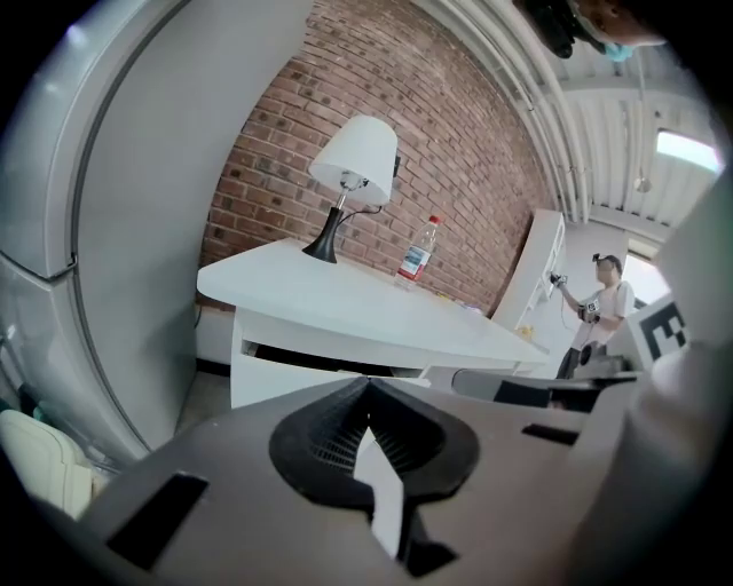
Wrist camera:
Tell me by how much the surface at (x=455, y=332) is farther from the camera than the surface at (x=315, y=280).
~51mm
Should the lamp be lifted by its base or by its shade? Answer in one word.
Base
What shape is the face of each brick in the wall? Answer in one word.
Rectangular
how far behind the surface at (x=444, y=347), depth-wise, is the surface at (x=454, y=362)?
~137mm
Seen from the camera, which is farther off, the surface at (x=399, y=339) or the surface at (x=439, y=330)?
the surface at (x=439, y=330)
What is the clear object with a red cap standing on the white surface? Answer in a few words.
A plastic bottle
